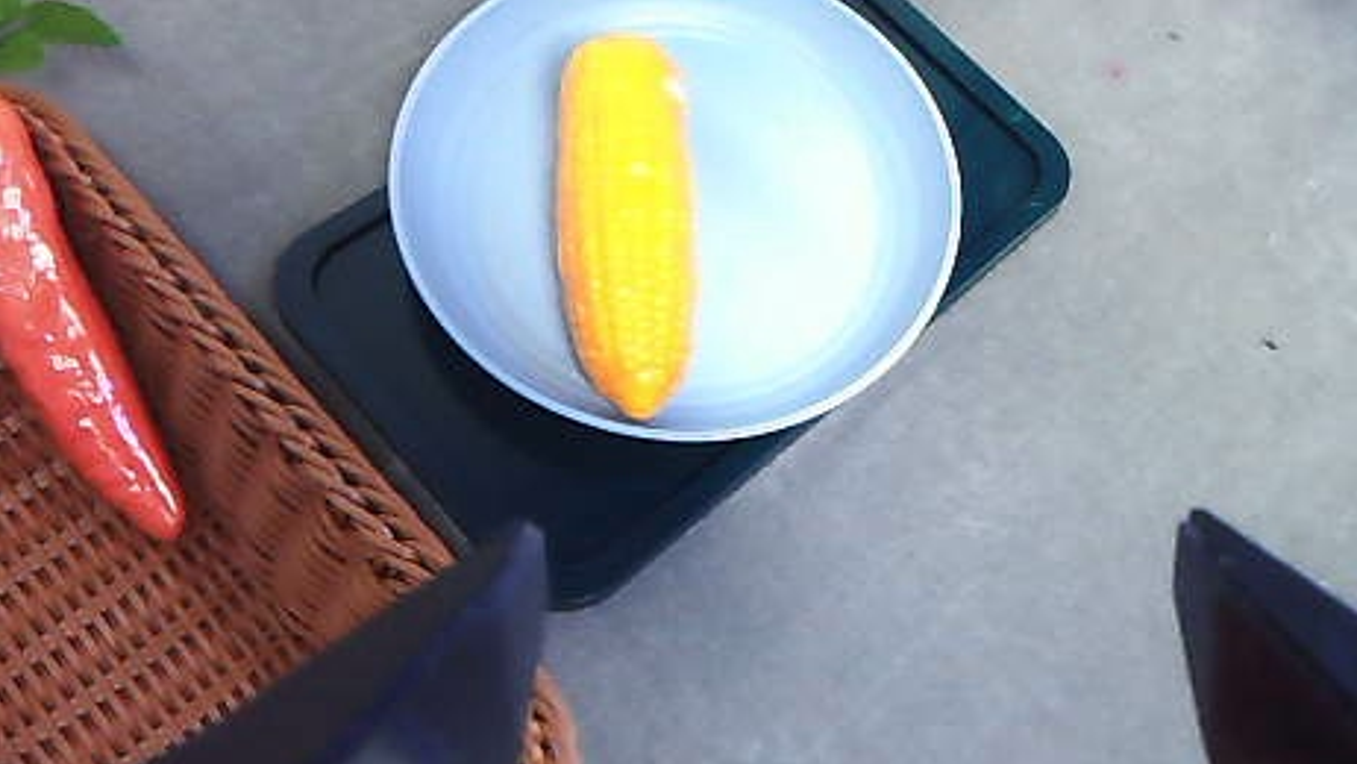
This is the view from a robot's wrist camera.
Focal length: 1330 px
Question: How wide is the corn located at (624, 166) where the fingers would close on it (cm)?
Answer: approx. 4.4 cm

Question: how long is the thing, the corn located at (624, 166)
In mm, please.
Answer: approx. 136 mm

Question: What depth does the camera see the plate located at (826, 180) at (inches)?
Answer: approx. 20.2 in

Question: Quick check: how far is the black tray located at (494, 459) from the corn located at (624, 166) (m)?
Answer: approx. 0.106 m

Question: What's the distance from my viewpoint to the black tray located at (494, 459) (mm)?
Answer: approx. 439 mm

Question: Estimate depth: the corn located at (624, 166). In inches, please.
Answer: approx. 17.9 in

